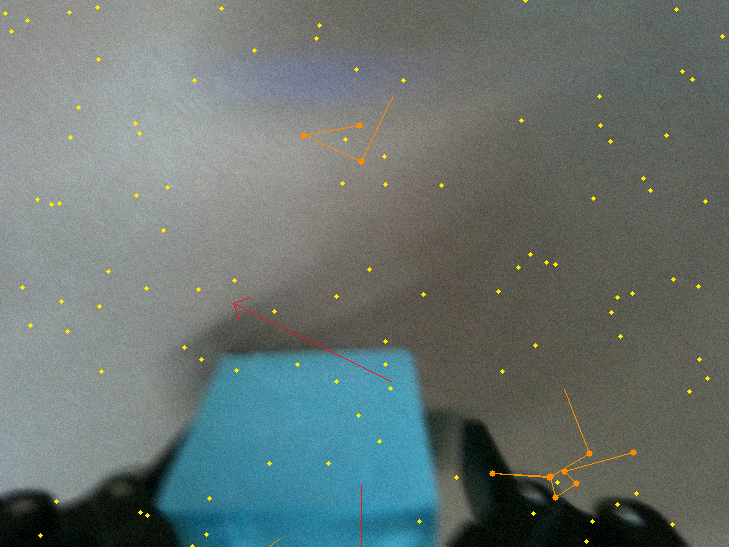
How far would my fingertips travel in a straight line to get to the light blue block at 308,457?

Approximately 0.062 meters

